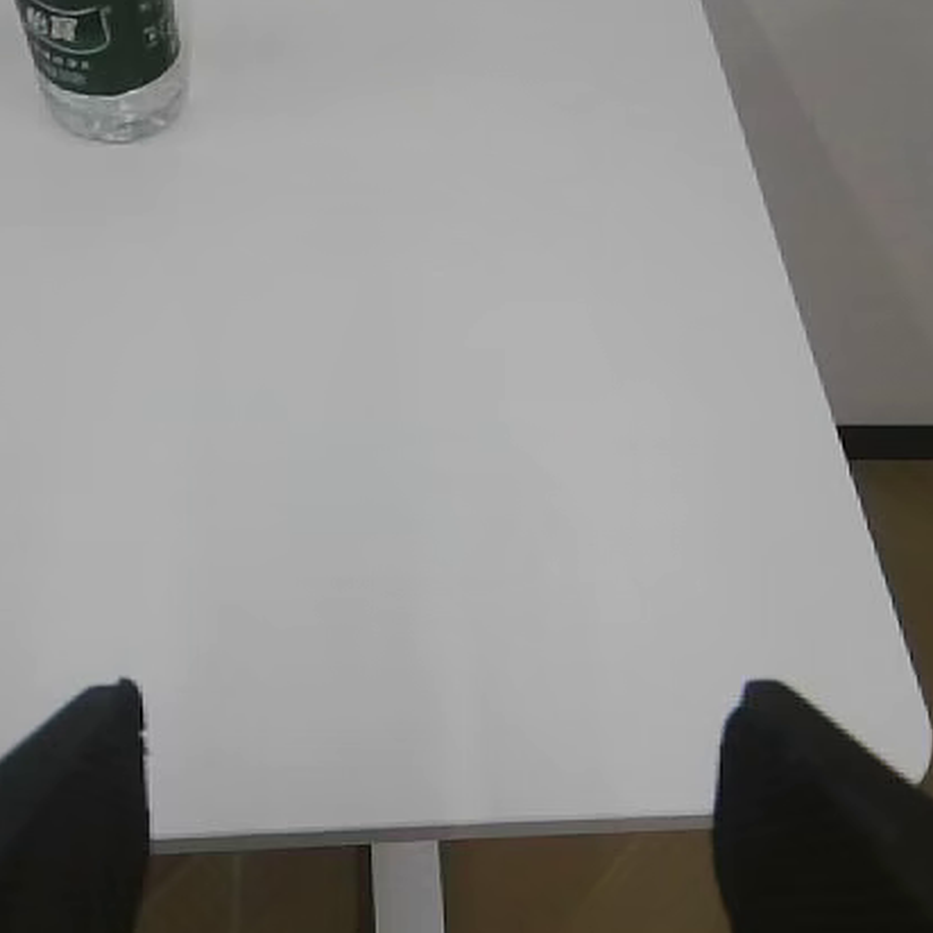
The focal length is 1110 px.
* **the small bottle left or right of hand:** Left
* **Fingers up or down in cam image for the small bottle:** Up
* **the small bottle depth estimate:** 41.0 cm
